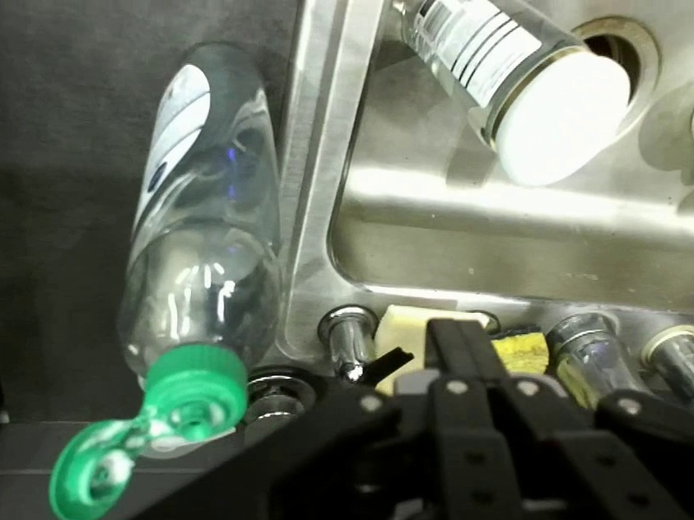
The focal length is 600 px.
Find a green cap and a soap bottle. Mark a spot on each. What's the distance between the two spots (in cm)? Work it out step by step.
Green cap: at (193, 408), depth ≈ 17.5 cm
Soap bottle: at (203, 276), depth ≈ 19.2 cm
Difference across the image ≈ 3.9 cm
Depth difference = 19.2 − 17.5 = 1.7 cm
Total distance = √(difference across the image² + depth difference²) = √(3.9² + 1.7²) = 4.3 cm
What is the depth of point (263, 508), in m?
0.090
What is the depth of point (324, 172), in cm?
38.0
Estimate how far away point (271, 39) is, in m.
0.326
